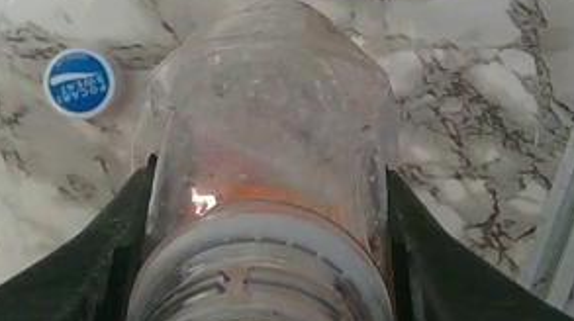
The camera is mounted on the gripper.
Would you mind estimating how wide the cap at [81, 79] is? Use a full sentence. Side to side, the width of the cap at [81, 79] is about 1.2 inches.
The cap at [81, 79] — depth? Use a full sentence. Looking through the camera, the cap at [81, 79] is about 12.2 inches away.
